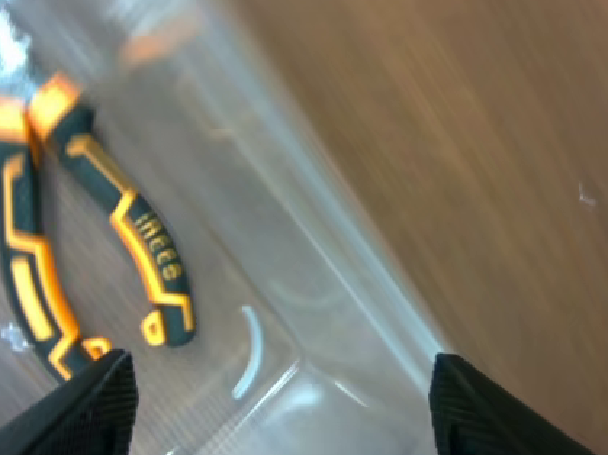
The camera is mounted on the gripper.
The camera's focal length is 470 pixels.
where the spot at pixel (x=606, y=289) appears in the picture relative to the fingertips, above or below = Above.
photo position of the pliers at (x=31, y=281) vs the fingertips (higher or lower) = Higher.
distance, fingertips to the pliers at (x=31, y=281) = 103mm.
